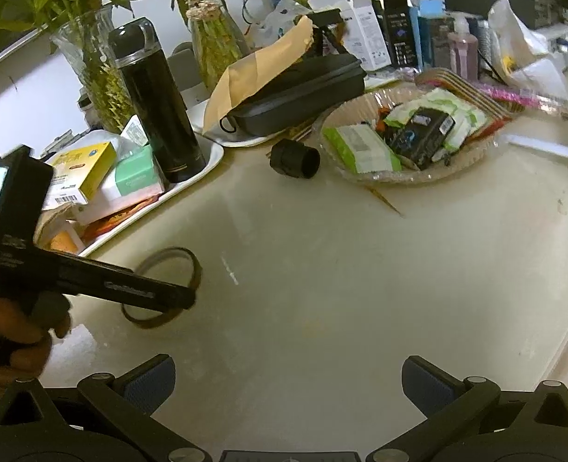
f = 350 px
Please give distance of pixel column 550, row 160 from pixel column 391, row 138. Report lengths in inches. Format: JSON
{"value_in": 8.6}

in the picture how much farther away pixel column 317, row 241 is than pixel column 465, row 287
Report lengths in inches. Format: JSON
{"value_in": 3.1}

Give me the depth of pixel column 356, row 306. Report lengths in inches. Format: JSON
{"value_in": 10.6}

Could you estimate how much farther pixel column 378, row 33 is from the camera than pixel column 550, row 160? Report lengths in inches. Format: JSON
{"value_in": 9.2}

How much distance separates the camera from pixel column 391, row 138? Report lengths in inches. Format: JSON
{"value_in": 16.5}

